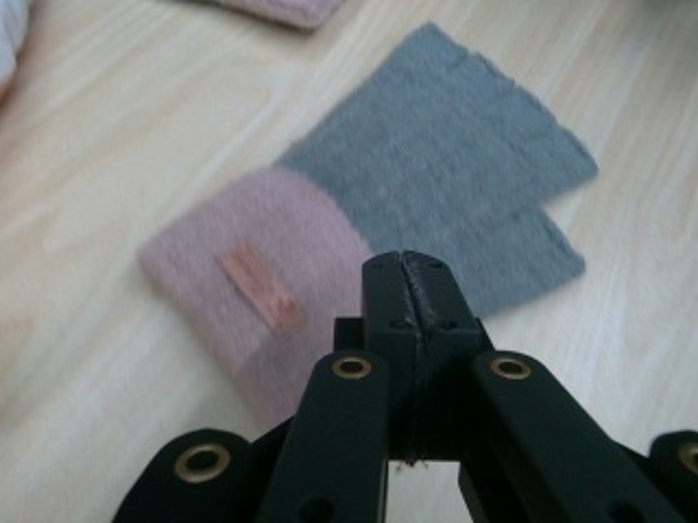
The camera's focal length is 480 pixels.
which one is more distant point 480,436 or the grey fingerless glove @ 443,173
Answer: The grey fingerless glove @ 443,173.
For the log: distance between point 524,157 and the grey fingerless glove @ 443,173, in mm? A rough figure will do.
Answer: 35 millimetres.
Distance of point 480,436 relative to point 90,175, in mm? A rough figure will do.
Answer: 157 millimetres.
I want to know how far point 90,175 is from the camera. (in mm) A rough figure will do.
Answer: 168 millimetres.
